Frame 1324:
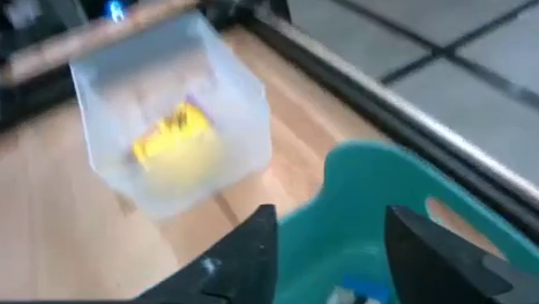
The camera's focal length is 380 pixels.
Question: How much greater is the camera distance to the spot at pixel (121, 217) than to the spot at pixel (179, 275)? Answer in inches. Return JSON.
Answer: {"estimate_in": 9.5}

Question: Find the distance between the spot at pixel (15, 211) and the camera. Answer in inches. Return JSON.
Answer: {"estimate_in": 13.5}

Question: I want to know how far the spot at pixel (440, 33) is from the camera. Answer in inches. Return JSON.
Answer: {"estimate_in": 71.9}

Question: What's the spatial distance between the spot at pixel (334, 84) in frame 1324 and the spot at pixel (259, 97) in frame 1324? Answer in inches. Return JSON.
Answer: {"estimate_in": 3.7}

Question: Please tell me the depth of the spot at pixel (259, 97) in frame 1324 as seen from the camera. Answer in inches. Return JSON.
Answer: {"estimate_in": 11.2}

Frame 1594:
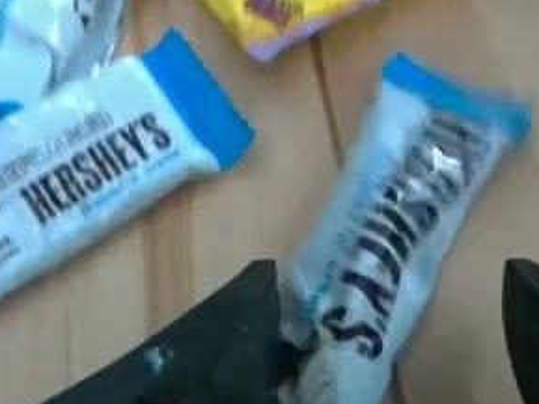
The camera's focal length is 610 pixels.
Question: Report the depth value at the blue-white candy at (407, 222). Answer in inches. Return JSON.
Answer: {"estimate_in": 4.3}

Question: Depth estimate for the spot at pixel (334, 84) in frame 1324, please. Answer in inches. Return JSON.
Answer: {"estimate_in": 13.6}

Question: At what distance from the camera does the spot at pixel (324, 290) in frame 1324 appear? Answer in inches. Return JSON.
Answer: {"estimate_in": 8.7}

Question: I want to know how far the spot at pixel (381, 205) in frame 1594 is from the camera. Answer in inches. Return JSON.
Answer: {"estimate_in": 4.3}

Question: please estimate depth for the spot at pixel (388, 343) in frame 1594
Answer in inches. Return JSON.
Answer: {"estimate_in": 4.0}

